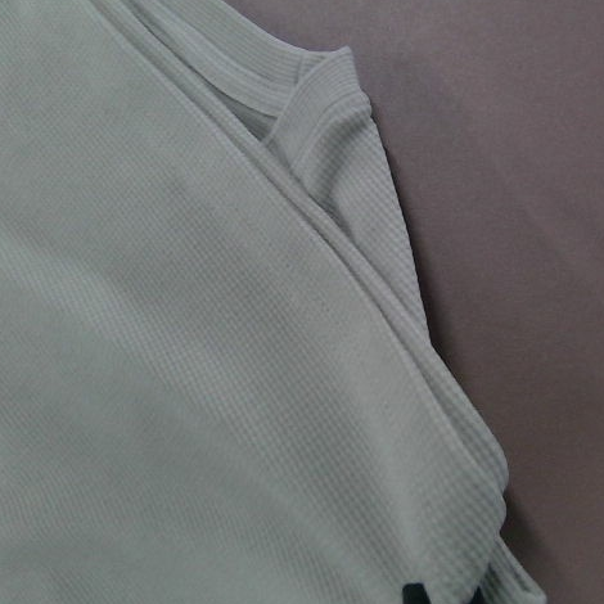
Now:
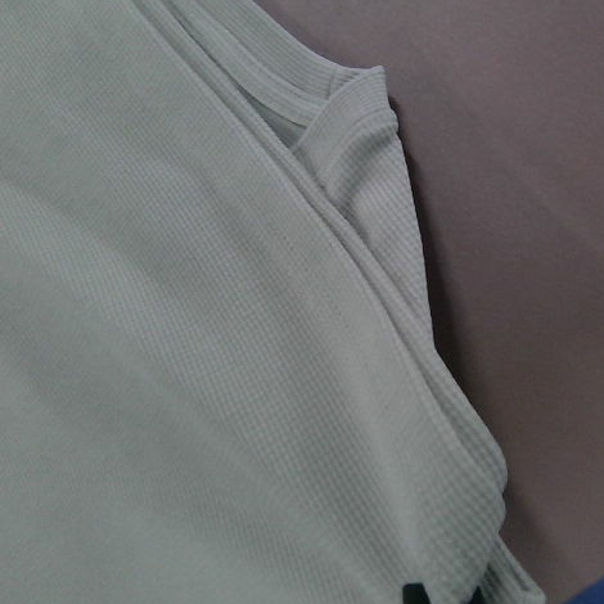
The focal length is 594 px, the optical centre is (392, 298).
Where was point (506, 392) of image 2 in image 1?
[595, 573]
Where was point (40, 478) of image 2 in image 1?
out of view
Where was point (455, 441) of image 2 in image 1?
moved
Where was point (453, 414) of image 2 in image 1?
moved
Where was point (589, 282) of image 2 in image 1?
out of view
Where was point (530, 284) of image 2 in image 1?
out of view
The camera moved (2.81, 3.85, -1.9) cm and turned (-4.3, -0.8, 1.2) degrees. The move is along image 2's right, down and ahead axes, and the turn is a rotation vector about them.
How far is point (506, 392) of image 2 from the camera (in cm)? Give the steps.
Match in image 1: (595, 573)
Lens distortion: small
Corrected for the turn = (595, 573) rotated by (4.3, 0.8, -1.2) degrees = (603, 518)
Shift in y = 518 − 392 = 126 px
Pixels from centre = 518 − 298 = 220 px
Depth = (focal length × move down − pixels from centre × move ahead) ÷ shift = (594 × 3.85 − 220 × (-1.9)) ÷ 126 = (2286.9 − (-418)) ÷ 126 = 2704.9 ÷ 126 = 21.5 cm
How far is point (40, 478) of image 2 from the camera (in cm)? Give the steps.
Match in image 1: out of view, so can't triangulate
Depth by eye ≈ 23.6 cm
